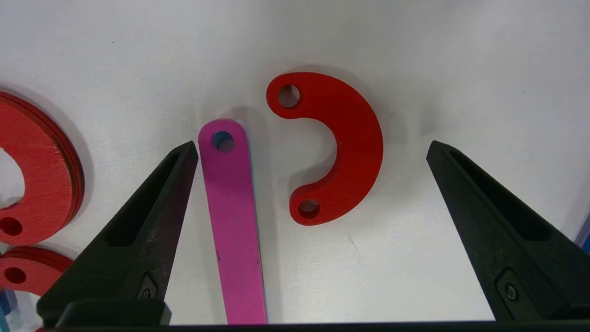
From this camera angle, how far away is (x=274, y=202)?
140mm

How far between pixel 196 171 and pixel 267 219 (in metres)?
0.04

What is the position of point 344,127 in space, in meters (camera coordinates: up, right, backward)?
(0.015, 0.022, -0.123)

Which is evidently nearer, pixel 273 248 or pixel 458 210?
pixel 458 210

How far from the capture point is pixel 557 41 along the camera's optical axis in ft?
0.39

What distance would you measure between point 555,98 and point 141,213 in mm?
168

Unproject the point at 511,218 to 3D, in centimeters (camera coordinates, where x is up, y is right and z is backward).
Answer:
(-1.5, 6.2, -8.2)

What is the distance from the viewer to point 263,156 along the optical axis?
0.435 feet

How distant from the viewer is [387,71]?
122mm

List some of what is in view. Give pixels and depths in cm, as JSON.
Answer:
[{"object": "pink strip", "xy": [233, 216], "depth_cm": 13.1}]

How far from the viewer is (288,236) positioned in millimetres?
146

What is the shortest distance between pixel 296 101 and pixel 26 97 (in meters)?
0.11

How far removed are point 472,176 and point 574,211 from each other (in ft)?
0.31

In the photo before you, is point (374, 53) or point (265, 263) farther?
point (265, 263)

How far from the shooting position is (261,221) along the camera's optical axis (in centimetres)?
14.3

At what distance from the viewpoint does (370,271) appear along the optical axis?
6.02 inches

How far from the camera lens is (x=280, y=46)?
119mm

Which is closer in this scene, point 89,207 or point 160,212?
point 160,212
